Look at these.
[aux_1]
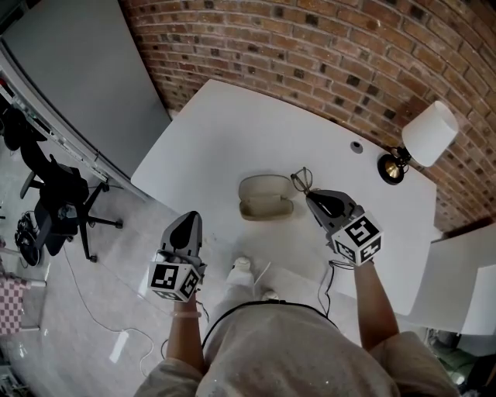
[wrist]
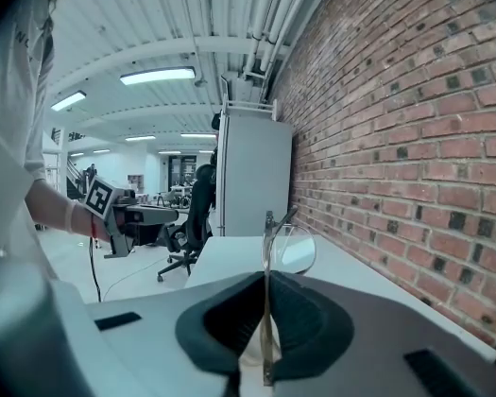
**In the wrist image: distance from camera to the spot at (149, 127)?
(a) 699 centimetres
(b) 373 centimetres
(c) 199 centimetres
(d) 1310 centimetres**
b

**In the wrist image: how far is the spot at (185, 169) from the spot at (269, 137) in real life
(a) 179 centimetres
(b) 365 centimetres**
b

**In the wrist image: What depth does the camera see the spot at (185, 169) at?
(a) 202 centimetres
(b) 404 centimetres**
b

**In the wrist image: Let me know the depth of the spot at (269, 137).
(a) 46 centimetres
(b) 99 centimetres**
b

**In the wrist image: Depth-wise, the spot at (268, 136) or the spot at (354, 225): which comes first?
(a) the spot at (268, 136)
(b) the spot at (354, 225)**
b

